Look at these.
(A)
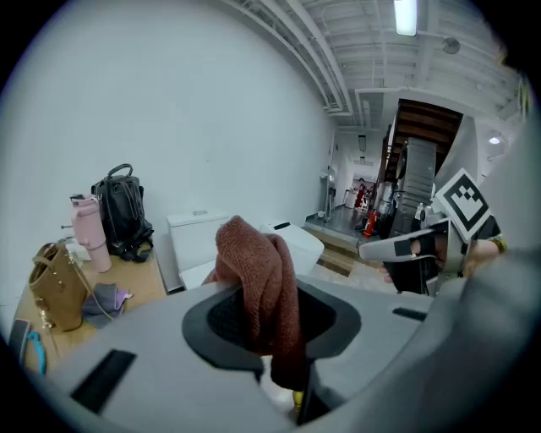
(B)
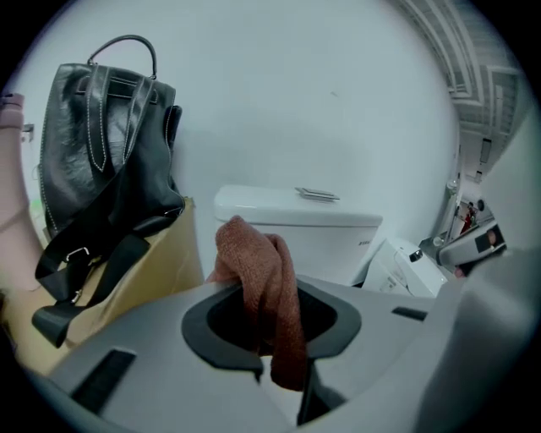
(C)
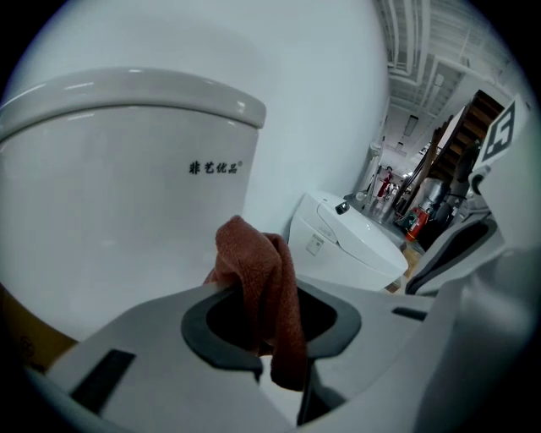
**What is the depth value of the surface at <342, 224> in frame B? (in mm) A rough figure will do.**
Approximately 205 mm.

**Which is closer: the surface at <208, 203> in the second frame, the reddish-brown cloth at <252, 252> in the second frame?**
The reddish-brown cloth at <252, 252> in the second frame.

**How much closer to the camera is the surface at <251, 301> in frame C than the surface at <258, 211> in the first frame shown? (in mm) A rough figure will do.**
1239 mm.

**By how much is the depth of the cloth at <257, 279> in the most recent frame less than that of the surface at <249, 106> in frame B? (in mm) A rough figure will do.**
197 mm.

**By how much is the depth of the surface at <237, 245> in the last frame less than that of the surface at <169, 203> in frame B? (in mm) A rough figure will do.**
129 mm.

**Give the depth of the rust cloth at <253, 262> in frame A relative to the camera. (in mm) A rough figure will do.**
Approximately 77 mm.

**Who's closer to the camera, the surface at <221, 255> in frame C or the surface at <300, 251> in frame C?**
The surface at <221, 255> in frame C.

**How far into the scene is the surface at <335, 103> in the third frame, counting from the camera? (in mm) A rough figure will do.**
Approximately 481 mm.

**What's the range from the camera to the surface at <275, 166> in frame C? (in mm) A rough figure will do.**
Approximately 447 mm.

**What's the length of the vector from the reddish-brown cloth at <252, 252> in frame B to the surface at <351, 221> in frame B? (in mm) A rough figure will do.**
Approximately 203 mm.

